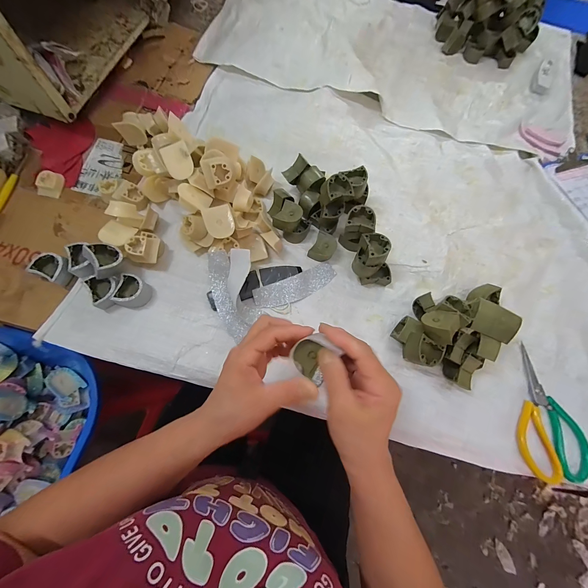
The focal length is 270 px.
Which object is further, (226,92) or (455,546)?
(455,546)

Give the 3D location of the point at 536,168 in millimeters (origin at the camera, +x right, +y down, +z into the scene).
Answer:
(502, -259, 549)

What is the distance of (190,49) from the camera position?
0.599 meters

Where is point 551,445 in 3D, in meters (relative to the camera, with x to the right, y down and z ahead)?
(0.373, 0.220, 0.385)

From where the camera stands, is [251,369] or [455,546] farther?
[455,546]

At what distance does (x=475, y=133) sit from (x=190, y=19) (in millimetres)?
722

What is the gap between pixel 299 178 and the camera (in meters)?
0.461

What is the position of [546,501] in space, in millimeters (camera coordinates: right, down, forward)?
(925, 761, 973)

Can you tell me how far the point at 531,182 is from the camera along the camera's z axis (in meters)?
0.543

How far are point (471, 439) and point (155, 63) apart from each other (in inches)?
36.18

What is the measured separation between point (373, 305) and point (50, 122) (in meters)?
0.664

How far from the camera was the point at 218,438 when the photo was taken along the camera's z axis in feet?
0.790

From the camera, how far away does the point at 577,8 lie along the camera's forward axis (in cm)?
103.9

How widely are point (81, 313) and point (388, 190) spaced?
576 mm

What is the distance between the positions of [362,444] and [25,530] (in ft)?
0.954

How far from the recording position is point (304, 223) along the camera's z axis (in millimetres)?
470

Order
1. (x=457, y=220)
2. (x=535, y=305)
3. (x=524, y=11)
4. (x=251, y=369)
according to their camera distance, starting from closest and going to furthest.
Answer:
(x=251, y=369) → (x=535, y=305) → (x=457, y=220) → (x=524, y=11)

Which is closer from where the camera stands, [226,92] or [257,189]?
[257,189]

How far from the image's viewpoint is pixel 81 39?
1.733 ft

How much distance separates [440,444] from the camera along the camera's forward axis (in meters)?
0.388

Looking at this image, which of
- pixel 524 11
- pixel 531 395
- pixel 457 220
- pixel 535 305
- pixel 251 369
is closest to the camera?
pixel 251 369

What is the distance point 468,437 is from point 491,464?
0.046 metres

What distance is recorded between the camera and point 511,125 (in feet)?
2.016
